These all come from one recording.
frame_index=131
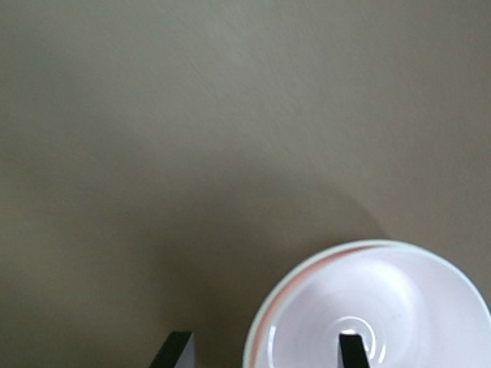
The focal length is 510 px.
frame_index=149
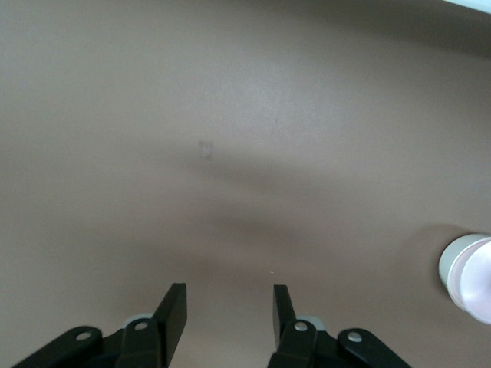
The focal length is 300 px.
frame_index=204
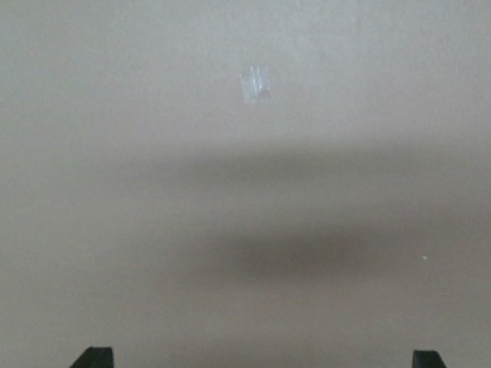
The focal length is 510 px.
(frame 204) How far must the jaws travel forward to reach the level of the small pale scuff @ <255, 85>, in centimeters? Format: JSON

{"answer_cm": 28.2}

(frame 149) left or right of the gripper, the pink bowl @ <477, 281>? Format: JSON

{"answer": "right"}

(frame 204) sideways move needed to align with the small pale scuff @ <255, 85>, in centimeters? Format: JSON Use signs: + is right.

{"right_cm": -2.6}

